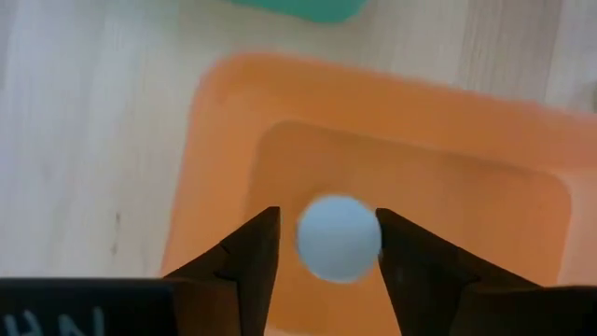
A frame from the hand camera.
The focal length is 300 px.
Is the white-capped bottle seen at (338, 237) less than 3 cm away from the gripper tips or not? yes
